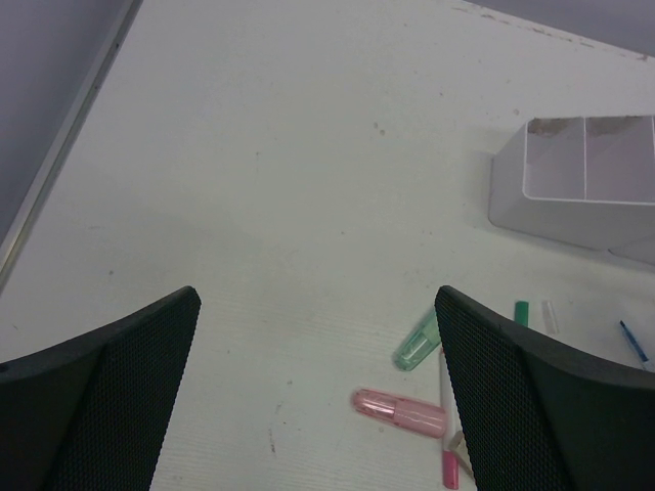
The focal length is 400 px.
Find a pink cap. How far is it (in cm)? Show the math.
Position in the image: (420, 416)
Edges: (353, 394), (445, 425)
Apparent size = √((445 − 353)² + (425 − 394)²) = 97 px
True size ≈ 8.7 cm
Depth = focal length × true size ÷ apparent size = 400 × 8.7 ÷ 97 = 35.9 cm
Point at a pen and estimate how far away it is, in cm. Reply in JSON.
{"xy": [630, 337], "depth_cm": 42.2}
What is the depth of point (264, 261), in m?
0.390
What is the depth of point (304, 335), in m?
0.374
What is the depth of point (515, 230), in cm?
43.9
